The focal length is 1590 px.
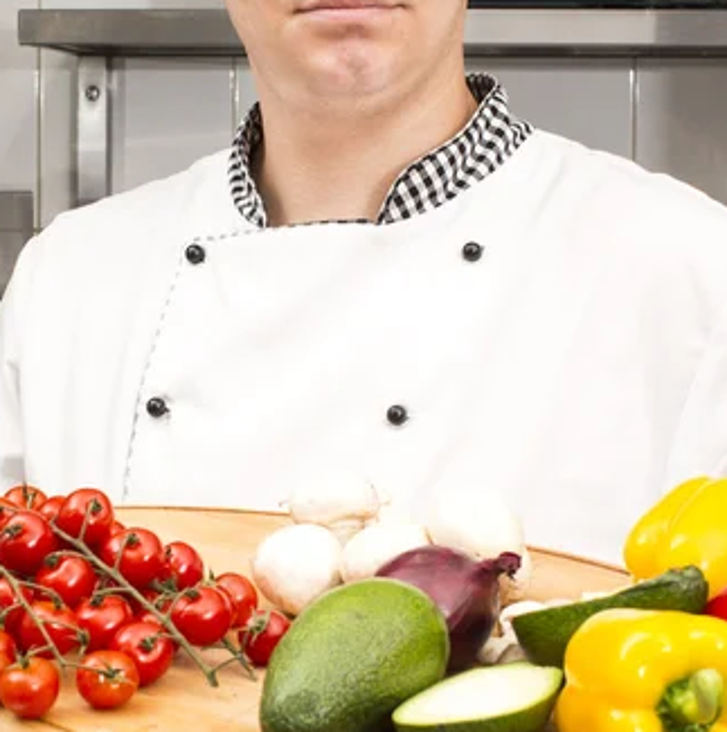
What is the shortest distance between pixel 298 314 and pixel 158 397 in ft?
0.43

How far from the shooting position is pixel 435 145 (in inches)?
50.2

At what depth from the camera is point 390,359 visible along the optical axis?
1.22m

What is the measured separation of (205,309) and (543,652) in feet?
1.95

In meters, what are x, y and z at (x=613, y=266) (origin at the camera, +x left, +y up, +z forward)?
(-0.19, 0.08, 1.21)

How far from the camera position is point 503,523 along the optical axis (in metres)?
0.93

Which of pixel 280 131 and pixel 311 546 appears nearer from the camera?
pixel 311 546

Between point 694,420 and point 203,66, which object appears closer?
point 694,420

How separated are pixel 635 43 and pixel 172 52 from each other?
72 cm

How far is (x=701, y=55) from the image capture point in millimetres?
2270

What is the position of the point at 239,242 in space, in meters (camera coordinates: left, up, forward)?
(0.10, 0.10, 1.29)

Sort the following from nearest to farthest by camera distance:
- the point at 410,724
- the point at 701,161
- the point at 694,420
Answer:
the point at 410,724
the point at 694,420
the point at 701,161

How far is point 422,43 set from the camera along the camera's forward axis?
3.90 feet

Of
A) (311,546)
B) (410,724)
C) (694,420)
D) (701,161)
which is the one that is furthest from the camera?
(701,161)

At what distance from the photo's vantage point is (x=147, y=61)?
2391 millimetres

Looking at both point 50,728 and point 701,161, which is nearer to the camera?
point 50,728

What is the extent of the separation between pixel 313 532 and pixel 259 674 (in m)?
0.12

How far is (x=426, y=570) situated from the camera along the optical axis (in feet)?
2.64

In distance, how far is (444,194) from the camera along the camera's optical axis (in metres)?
1.27

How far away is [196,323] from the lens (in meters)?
1.28

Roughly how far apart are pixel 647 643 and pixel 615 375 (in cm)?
52

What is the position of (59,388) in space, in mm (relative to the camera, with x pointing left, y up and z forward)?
(256, -19, 1350)

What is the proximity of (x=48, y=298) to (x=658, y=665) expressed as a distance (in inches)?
32.8
